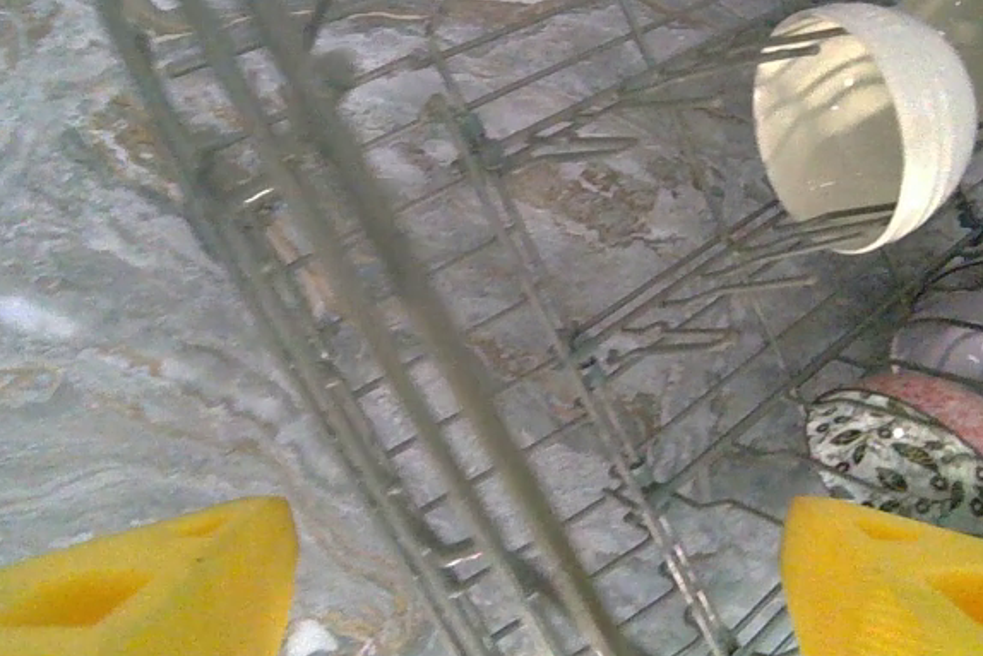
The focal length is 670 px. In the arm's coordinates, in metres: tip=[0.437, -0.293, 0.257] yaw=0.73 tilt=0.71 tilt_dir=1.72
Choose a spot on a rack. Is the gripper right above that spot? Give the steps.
Rack: pixel (507, 365)
Spot straight below the gripper: (319, 419)
Gap right in the image ≈ 0.092 m
Gap up in the image ≈ 0.025 m
Image right, in the arm's axes = (cos(yaw), sin(yaw)) = (cos(0.73), sin(0.73)) = (0.745, 0.667)
Image up, in the arm's axes = (-sin(yaw), cos(yaw)) = (-0.667, 0.745)
Move = gap right × image right + gap up × image up = 0.092 × (0.745, 0.667) + 0.025 × (-0.667, 0.745) = (0.052, 0.080) m
Goal = tip + move = (0.437, -0.293) + (0.052, 0.080) = (0.489, -0.213) m
Distance to move = √(0.052² + 0.080²) = 0.095 m
Lined up (within 0.02 m)? 0.095 ≥ 0.02, so no
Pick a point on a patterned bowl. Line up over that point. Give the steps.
Patterned bowl: pixel (884, 453)
Spot straight below the gripper: (319, 419)
Gap right in the image ≈ 0.260 m
Gap up in the image ≈ -0.019 m
Image right, in the arm's axes = (cos(yaw), sin(yaw)) = (cos(0.73), sin(0.73)) = (0.745, 0.667)
Image up, in the arm's axes = (-sin(yaw), cos(yaw)) = (-0.667, 0.745)
Move = gap right × image right + gap up × image up = 0.260 × (0.745, 0.667) + (-0.019) × (-0.667, 0.745) = (0.206, 0.159) m
Goal = tip + move = (0.437, -0.293) + (0.206, 0.159) = (0.643, -0.134) m
Distance to move = √(0.206² + 0.159²) = 0.260 m
Lined up already (within 0.02 m)? 0.260 ≥ 0.02, so no
